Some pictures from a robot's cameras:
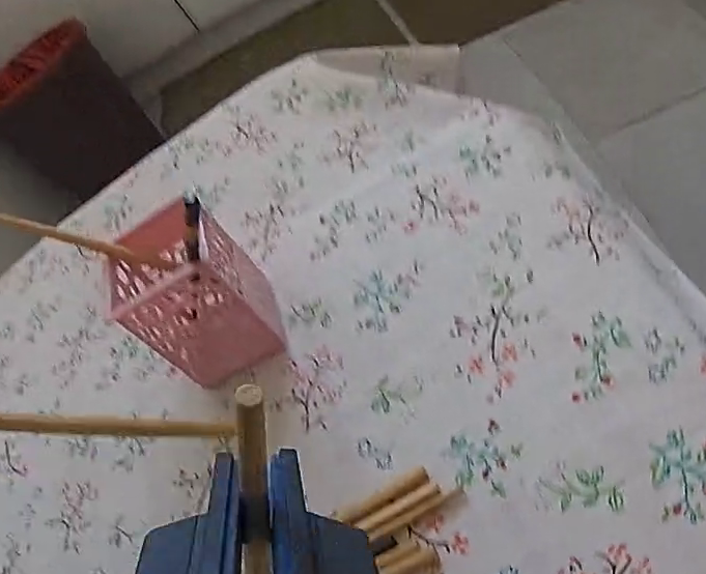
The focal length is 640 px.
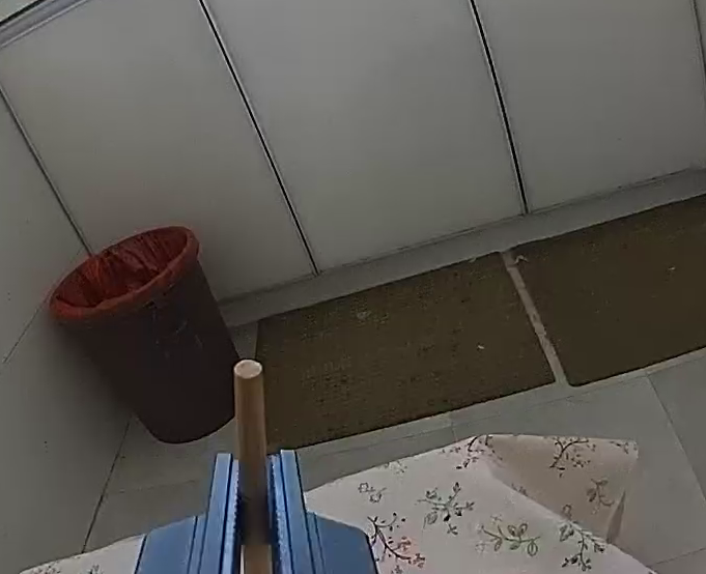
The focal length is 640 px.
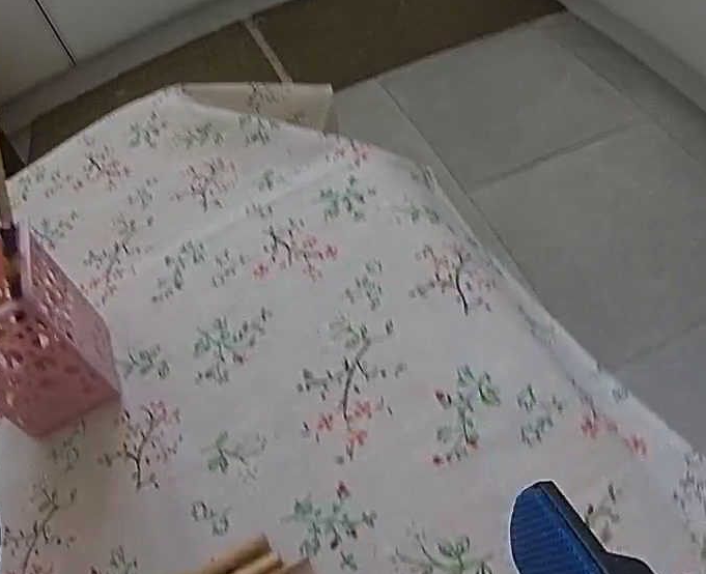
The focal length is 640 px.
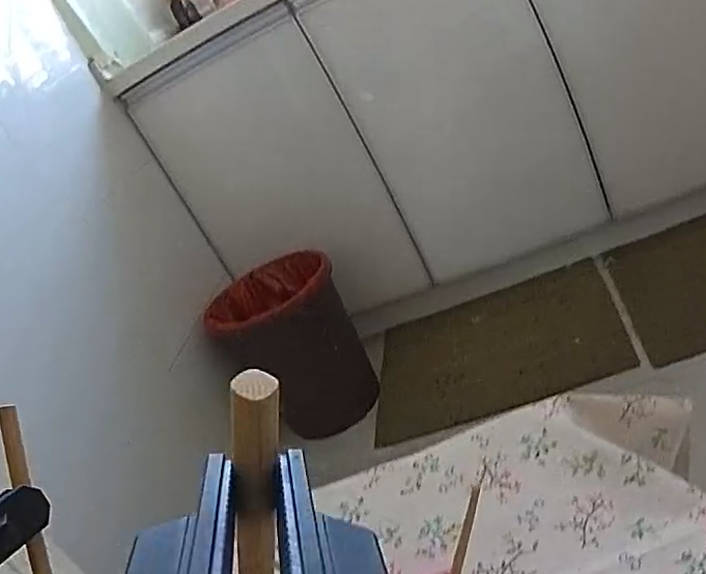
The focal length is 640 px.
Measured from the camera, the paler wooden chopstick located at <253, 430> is 4 in away.
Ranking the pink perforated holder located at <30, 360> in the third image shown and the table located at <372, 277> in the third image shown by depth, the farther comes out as the table.
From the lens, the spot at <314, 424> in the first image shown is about 15 in away.
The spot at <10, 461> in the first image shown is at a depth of 19 in.
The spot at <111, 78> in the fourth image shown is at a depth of 46 in.
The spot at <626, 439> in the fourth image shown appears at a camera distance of 24 in.
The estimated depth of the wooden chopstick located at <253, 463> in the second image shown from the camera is 5 in.
